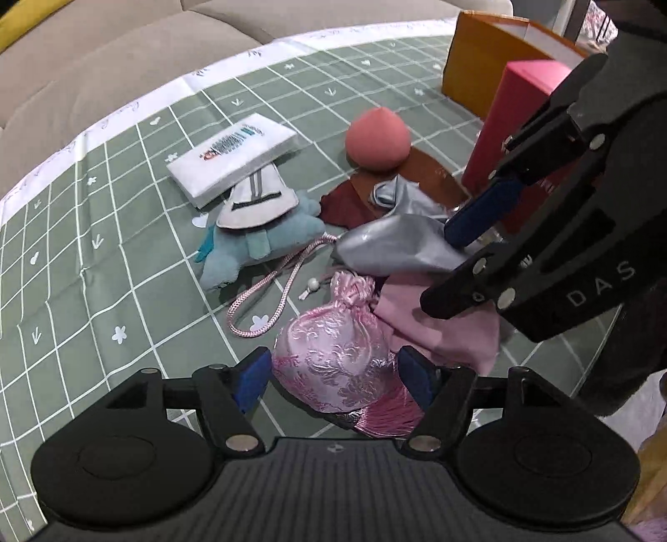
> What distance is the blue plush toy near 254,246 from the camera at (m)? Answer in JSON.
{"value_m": 0.167}
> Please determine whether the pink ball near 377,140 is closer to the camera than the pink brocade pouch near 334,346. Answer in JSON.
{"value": false}
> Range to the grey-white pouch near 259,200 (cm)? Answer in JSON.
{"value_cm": 18.5}
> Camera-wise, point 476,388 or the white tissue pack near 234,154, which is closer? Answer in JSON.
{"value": "point 476,388"}
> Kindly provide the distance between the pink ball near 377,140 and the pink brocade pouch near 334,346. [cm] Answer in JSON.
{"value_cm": 15.1}
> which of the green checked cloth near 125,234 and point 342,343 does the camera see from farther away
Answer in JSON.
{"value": "green checked cloth near 125,234"}
